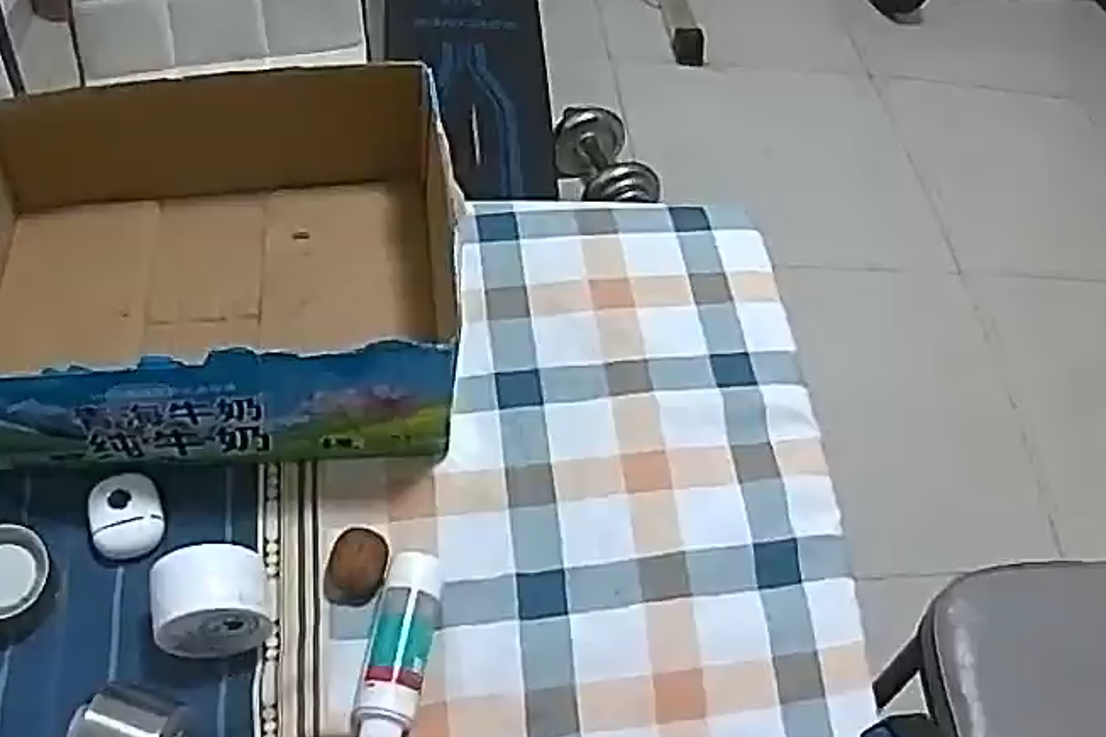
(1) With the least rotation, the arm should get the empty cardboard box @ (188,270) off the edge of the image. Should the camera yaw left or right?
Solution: Right.
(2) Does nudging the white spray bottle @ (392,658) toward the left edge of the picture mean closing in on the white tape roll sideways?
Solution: Yes.
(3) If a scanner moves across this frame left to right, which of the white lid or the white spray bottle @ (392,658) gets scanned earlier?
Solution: The white lid.
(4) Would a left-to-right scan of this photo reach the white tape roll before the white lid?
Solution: No.
